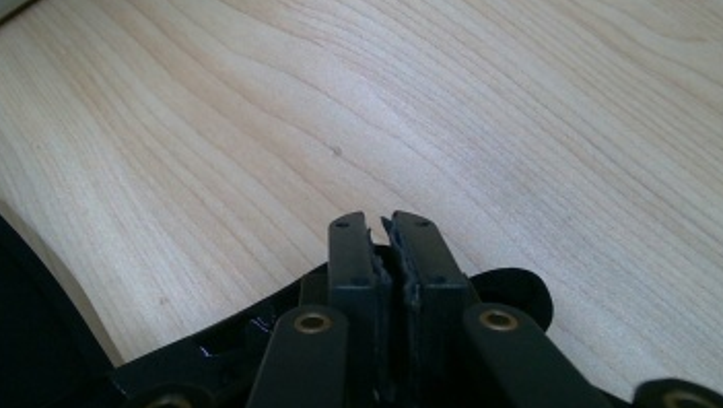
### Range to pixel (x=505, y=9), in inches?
It's 6.6 in away.

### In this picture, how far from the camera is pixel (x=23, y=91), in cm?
It's 16.8 cm away.

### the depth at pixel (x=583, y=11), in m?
Estimated at 0.168 m.

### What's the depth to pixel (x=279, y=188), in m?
Roughly 0.150 m from the viewpoint.

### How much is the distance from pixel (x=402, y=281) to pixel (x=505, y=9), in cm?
About 12.6 cm, straight-line.

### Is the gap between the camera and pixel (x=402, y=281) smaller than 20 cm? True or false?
true

